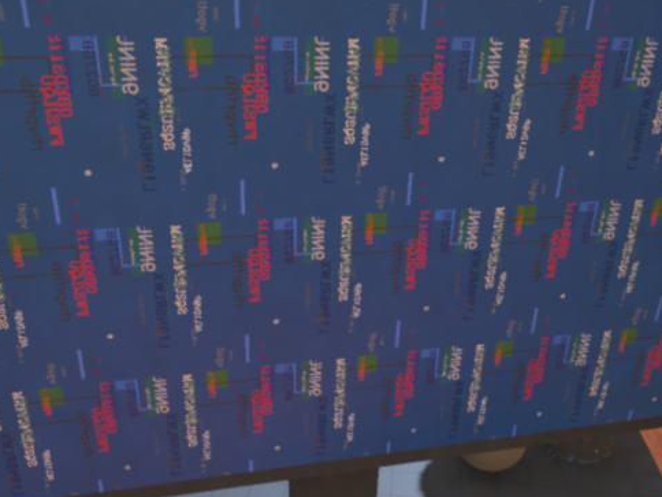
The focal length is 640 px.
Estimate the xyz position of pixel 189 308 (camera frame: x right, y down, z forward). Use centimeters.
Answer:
(-7.2, 3.1, 32.5)

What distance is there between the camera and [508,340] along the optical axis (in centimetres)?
38.0

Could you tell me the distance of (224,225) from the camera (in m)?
0.31

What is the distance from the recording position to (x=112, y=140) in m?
0.28

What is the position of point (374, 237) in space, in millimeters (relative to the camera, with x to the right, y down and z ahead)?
(22, -6, 334)

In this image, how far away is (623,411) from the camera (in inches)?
16.77

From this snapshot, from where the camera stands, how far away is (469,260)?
1.157 ft

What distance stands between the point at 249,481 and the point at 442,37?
0.878 ft

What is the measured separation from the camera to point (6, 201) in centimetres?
28.4

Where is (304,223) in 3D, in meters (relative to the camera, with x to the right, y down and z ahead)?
(-0.013, -0.012, 0.322)

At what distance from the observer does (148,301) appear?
1.043 ft

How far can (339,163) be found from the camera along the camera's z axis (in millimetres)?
314

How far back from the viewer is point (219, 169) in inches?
11.85
